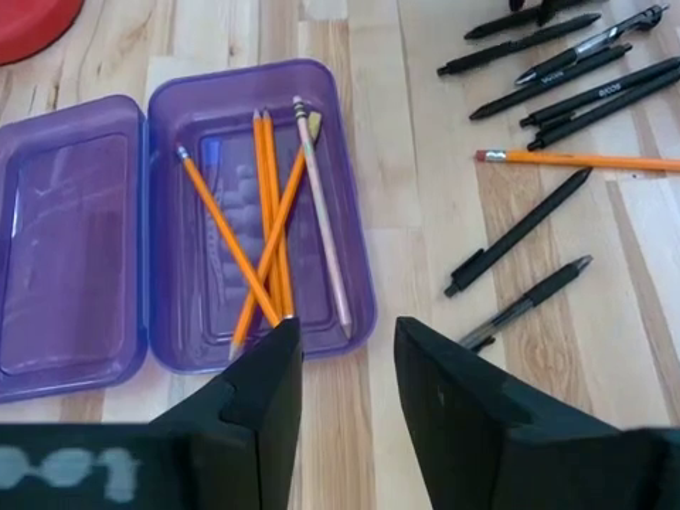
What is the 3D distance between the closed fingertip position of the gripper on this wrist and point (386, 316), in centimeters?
20.3

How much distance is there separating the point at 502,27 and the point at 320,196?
0.218 meters

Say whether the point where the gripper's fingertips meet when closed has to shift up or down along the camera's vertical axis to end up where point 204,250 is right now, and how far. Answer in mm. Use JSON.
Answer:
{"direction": "up", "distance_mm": 24}

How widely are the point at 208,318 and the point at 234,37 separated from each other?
0.252 m

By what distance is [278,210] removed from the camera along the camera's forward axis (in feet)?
1.065

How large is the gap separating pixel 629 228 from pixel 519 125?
0.108 meters

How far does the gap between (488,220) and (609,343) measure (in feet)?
0.360

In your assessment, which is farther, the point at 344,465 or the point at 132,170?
the point at 132,170

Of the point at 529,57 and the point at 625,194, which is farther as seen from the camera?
the point at 529,57

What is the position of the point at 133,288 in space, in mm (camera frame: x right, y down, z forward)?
(-145, 23, 313)

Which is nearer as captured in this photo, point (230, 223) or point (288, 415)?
point (288, 415)

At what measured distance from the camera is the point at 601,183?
342 mm

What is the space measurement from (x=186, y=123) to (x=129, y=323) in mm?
163

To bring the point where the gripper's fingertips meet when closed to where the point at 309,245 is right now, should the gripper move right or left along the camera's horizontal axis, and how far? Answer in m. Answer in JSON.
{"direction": "left", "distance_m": 0.025}

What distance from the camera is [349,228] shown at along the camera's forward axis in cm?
32.4

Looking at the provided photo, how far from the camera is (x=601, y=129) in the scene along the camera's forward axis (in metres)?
0.358

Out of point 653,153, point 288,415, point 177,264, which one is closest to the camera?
point 288,415

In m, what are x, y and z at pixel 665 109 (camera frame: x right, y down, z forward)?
(0.247, -0.111, 0.364)

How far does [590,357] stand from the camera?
29.8cm

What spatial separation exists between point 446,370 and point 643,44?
428mm

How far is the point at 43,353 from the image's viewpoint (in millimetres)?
299

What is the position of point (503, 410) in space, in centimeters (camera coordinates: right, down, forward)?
(2.3, 2.2, 6.5)

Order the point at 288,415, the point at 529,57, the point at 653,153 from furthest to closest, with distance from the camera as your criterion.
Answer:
the point at 529,57 → the point at 653,153 → the point at 288,415

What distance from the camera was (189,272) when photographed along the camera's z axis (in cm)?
32.0

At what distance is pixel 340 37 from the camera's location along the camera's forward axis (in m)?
0.397

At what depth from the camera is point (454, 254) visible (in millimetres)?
324

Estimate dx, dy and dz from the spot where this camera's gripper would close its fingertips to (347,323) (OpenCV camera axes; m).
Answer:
(0.001, 0.024, 0.189)
